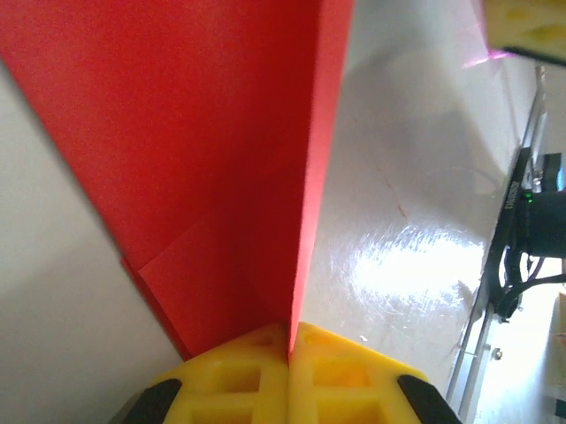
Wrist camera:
Report the point-to-point distance between pixel (398,186) and the red paper at (203,160). 104 mm.
In this photo, does the red paper at (203,160) lie less than 100 mm from the point the shot was taken from? (yes/no) Yes.
Which is farther out, pixel (275,362) or pixel (398,186)? Pixel (398,186).
Pixel (437,268) — depth? 195 mm.
